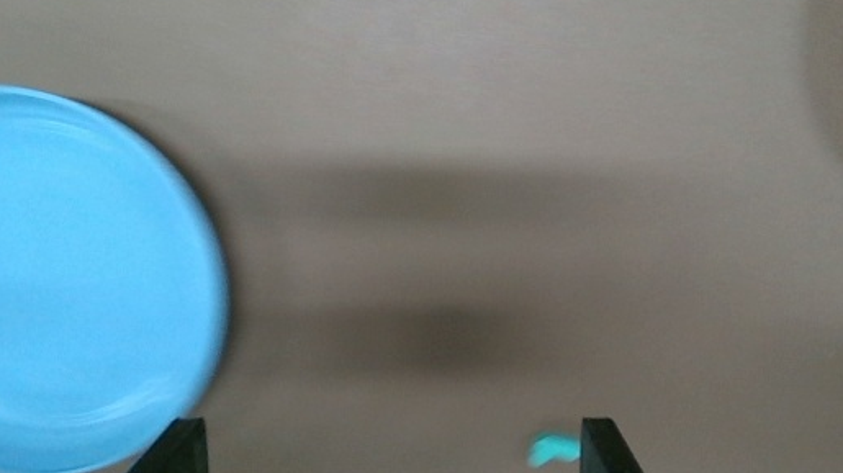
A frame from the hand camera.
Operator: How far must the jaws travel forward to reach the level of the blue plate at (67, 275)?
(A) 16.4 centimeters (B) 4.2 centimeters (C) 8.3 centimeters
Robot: (A)
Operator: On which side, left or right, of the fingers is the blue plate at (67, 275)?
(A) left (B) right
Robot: (A)
